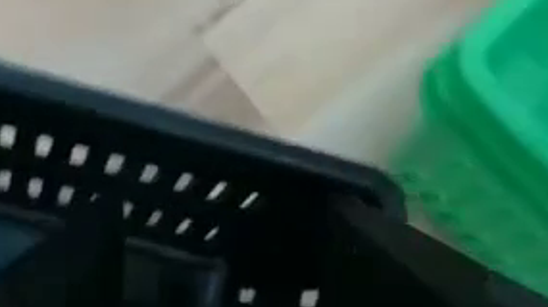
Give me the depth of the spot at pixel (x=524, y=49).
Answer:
around 19.7 cm
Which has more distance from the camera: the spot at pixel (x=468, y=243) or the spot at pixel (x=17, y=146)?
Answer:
the spot at pixel (x=468, y=243)
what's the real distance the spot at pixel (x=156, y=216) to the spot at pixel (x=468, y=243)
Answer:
around 8.3 cm
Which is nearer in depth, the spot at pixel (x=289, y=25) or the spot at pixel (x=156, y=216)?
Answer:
the spot at pixel (x=156, y=216)
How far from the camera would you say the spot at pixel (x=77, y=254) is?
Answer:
around 7.8 cm
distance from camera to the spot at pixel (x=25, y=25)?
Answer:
around 16.7 cm
